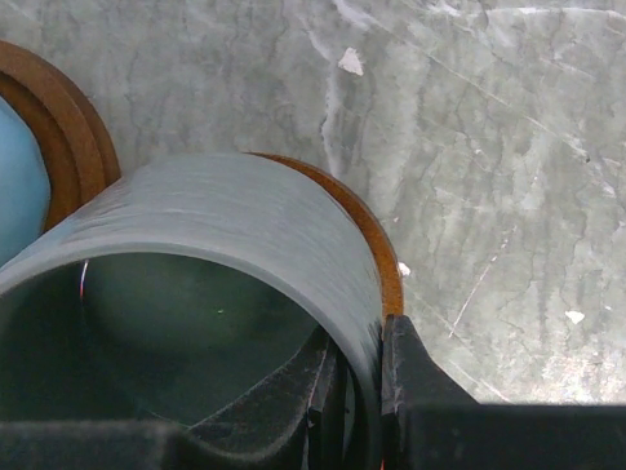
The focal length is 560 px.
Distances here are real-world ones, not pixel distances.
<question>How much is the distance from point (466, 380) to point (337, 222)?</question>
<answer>9.4 cm</answer>
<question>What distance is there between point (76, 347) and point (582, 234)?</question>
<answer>16.9 cm</answer>
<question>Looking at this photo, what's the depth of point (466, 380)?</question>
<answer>20.4 cm</answer>
